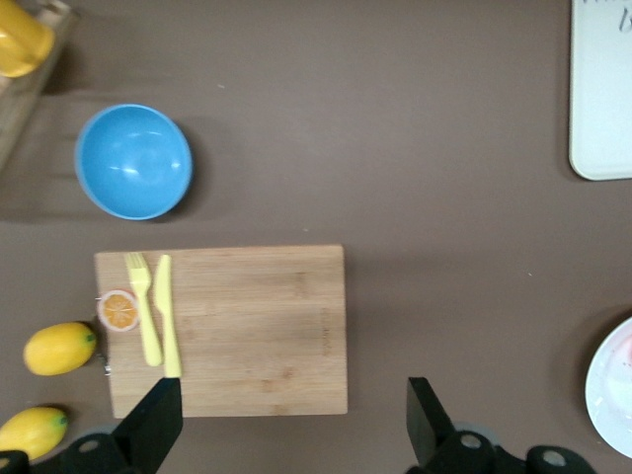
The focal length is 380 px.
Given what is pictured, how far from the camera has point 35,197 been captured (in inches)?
19.99

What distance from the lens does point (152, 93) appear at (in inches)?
19.27

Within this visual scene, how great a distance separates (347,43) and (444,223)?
26.2 centimetres

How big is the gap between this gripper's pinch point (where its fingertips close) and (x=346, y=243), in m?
0.354

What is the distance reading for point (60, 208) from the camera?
0.509 m

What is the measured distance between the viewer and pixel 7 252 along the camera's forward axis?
51.8 centimetres

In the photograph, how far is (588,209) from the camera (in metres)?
0.502

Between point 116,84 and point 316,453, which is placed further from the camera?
point 316,453

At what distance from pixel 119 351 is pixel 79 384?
0.090 meters

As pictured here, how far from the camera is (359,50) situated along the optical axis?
1.575 ft

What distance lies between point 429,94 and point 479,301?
0.927 ft

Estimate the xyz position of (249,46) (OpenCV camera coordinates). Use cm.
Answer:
(-8.8, -24.6, 48.1)

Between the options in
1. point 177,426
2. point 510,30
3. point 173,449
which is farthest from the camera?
point 173,449

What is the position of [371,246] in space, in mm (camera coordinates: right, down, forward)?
(70, 7, 511)

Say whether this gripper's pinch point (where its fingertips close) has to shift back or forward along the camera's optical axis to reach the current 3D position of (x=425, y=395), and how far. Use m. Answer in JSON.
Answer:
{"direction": "back", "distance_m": 0.033}

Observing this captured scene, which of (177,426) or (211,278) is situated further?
(211,278)

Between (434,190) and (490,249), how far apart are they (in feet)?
0.363

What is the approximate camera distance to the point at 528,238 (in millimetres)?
508

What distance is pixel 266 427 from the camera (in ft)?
1.784

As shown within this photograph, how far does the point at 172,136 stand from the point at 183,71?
91 millimetres

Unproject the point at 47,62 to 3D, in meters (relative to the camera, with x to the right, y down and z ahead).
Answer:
(-0.337, -0.222, 0.471)

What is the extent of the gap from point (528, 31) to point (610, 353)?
43.5 centimetres

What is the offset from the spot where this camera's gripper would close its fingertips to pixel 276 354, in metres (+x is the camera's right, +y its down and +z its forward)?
(-0.048, 0.091, 0.354)

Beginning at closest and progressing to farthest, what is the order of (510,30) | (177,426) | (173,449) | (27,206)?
(177,426)
(510,30)
(27,206)
(173,449)

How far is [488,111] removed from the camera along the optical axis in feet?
1.599

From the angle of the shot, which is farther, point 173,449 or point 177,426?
point 173,449

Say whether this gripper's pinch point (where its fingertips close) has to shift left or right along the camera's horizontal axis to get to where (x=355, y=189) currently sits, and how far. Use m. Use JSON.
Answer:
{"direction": "right", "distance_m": 0.058}
